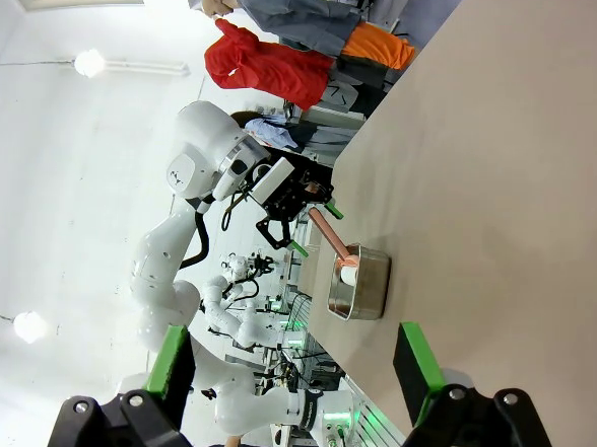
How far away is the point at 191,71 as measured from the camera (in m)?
4.598

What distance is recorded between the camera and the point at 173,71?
173.94 inches

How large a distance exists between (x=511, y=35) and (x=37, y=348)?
516.8 cm

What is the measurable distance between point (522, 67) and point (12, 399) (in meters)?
5.594

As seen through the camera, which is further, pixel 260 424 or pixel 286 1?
pixel 286 1

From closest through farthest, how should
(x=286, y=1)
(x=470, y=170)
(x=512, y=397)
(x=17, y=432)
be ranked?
(x=512, y=397) → (x=470, y=170) → (x=286, y=1) → (x=17, y=432)

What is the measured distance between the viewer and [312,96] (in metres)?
2.353

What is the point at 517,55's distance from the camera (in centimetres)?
30.4

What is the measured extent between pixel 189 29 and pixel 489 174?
4.247 meters

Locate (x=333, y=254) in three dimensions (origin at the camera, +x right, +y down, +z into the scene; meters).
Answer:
(0.096, 0.086, 1.006)

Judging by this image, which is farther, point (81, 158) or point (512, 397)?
point (81, 158)

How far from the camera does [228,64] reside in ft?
7.494

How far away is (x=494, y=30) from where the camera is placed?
0.347m

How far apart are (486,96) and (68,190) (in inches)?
187.08

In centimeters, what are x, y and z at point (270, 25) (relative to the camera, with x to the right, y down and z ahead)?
(-16.0, -112.8, 188.8)

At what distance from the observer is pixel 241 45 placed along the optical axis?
2154mm

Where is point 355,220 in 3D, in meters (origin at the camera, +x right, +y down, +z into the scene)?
(0.133, -0.007, 0.848)

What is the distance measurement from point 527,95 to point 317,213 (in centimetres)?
41.5

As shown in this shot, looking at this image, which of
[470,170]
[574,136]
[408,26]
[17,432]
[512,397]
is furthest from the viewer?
[17,432]

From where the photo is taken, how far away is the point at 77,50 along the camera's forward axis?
384.1 centimetres

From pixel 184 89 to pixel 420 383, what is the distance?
521.9 cm

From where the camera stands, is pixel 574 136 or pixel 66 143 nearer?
pixel 574 136

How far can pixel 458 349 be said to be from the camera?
33.8 cm
